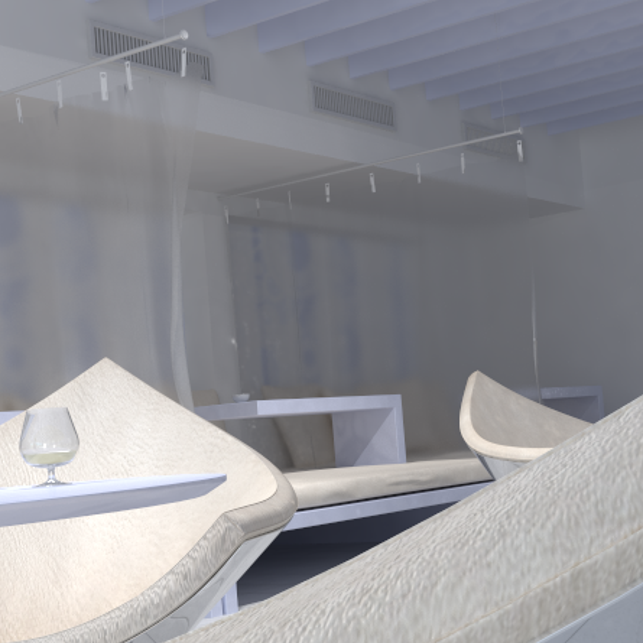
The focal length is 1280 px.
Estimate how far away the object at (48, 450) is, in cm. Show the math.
Opposite edges: (48, 408), (48, 484)
True size ≈ 9.1 cm
Size in the image = 484 - 408 = 76 px
Depth = focal length × true size / size in the image = 1280 × 9.1 / 76 = 153.3 cm
